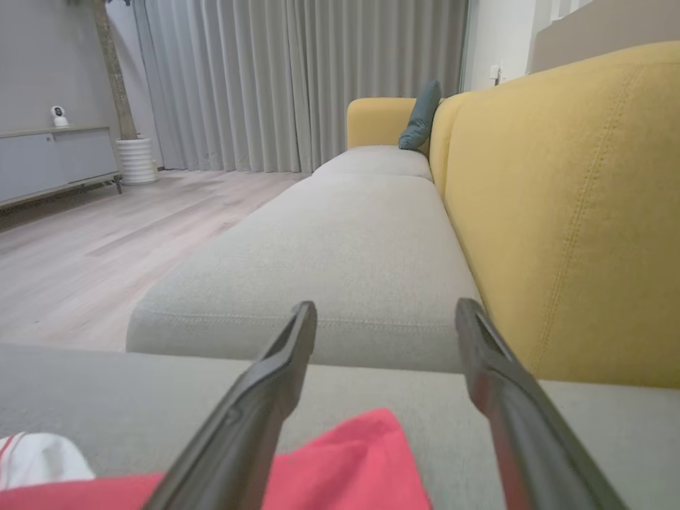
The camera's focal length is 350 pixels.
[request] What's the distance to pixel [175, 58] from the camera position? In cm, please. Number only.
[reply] 361.0
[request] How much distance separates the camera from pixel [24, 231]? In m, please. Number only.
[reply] 2.110
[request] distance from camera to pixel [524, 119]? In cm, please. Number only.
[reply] 49.3
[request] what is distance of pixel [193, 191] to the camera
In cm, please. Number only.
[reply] 298.7
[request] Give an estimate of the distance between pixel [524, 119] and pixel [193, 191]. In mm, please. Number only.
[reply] 2892
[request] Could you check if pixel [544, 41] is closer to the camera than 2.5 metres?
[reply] Yes
